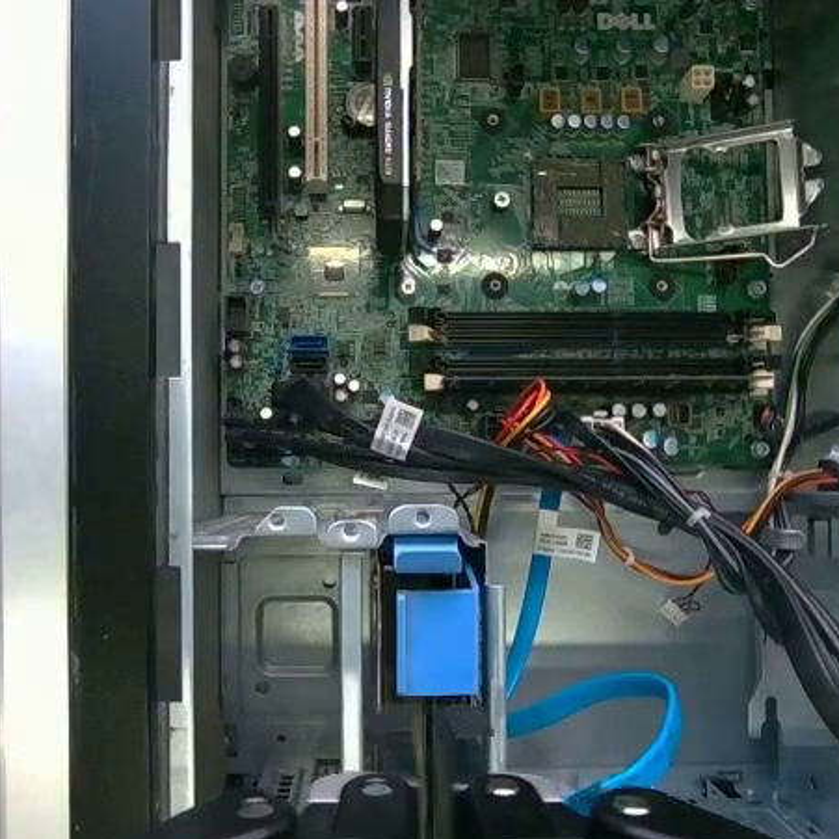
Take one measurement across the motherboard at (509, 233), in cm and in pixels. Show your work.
True size ≈ 21.8 cm
Edge pixels: (226, 233), (732, 233)
Size in pixels = 732 - 226 = 506 px
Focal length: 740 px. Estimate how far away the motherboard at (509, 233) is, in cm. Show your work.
Depth = focal length × true size / size in pixels = 740 × 21.8 / 506 = 31.9 cm
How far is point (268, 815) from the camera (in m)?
0.103
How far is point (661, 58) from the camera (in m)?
0.331
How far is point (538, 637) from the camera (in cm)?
34.0
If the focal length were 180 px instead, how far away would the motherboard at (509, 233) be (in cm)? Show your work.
Depth = focal length × true size / size in pixels = 180 × 21.8 / 506 = 7.8 cm
